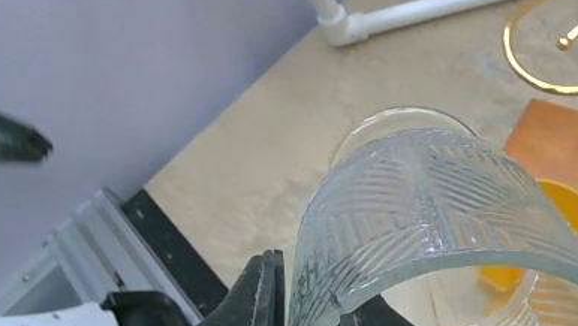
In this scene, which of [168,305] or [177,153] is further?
[177,153]

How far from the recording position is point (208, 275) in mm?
686

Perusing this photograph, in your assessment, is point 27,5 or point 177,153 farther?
point 177,153

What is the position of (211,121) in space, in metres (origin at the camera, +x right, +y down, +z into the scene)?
(-0.099, -0.054, 0.841)

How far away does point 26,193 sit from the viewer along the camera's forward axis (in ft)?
2.42

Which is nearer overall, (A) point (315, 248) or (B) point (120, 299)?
(A) point (315, 248)

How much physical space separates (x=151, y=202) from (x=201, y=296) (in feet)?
0.49

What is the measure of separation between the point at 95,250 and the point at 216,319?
69.6cm

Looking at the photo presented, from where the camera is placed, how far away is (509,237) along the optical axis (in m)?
0.11

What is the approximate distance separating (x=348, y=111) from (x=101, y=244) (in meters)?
0.32

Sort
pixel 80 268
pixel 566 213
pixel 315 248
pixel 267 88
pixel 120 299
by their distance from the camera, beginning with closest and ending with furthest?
1. pixel 315 248
2. pixel 566 213
3. pixel 120 299
4. pixel 80 268
5. pixel 267 88

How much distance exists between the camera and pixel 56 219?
781 millimetres

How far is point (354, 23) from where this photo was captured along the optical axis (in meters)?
0.75

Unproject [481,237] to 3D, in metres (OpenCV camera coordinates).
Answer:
(0.033, 0.013, 0.110)

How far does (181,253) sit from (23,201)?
0.631 ft

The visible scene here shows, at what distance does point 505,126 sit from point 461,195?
543 mm

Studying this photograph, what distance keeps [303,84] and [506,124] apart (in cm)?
24.8

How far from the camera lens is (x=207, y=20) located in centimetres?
75.6

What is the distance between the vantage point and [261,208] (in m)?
0.70

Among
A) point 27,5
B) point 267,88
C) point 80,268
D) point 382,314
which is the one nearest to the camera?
point 382,314

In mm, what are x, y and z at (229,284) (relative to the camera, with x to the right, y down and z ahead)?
(-59, 123, 667)

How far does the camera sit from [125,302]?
52.1 cm

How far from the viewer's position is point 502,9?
0.71 meters
